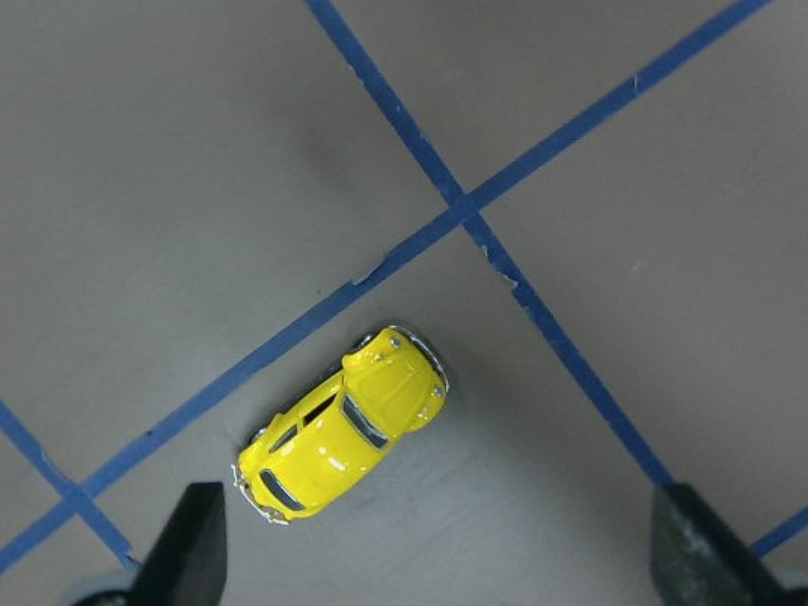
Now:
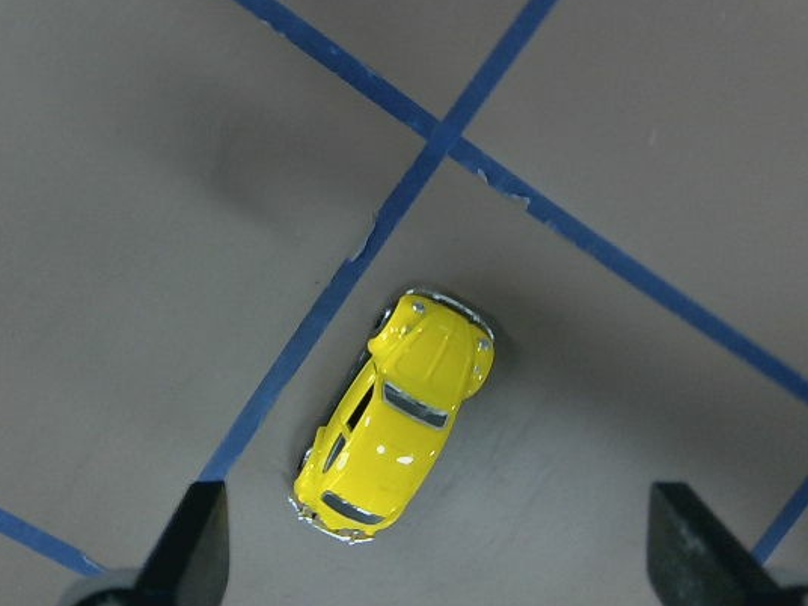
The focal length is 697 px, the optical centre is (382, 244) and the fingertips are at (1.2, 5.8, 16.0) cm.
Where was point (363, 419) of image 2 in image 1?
[317, 420]
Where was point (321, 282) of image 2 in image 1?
[322, 293]
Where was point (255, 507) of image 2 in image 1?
[200, 462]
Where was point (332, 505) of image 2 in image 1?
[266, 482]
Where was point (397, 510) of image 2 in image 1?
[318, 505]
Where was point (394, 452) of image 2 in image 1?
[332, 457]
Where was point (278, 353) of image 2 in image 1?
[265, 340]
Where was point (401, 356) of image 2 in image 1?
[367, 378]
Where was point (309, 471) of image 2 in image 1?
[257, 447]
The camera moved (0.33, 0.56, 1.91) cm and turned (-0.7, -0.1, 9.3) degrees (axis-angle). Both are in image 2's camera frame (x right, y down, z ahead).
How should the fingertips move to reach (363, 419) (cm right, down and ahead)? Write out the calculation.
Match in image 1: (317, 420)
Lens distortion: too large to triangulate
Depth by eye ~ 27.3 cm
Right of the camera = (x - centre x) * depth / focal length = (363 - 382) * 27.3 / 697 = -0.7 cm
Down from the camera = (y - centre y) * depth / focal length = (419 - 244) * 27.3 / 697 = 6.9 cm
Offset = (right, down, depth) - fingertips = (-0.7, 6.9, 27.3) - (1.2, 5.8, 16.0) = (-1.9, 1.1, 11.3) cm
Between the fingers? no
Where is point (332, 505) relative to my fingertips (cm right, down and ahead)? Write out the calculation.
Match in image 1: (266, 482)
Lens distortion: too large to triangulate
Depth by eye ~ 28.3 cm
Right of the camera = (x - centre x) * depth / focal length = (332 - 382) * 28.3 / 697 = -2.0 cm
Down from the camera = (y - centre y) * depth / focal length = (505 - 244) * 28.3 / 697 = 10.6 cm
Offset = (right, down, depth) - fingertips = (-2.0, 10.6, 28.3) - (1.2, 5.8, 16.0) = (-3.2, 4.8, 12.3) cm
Between the fingers? no
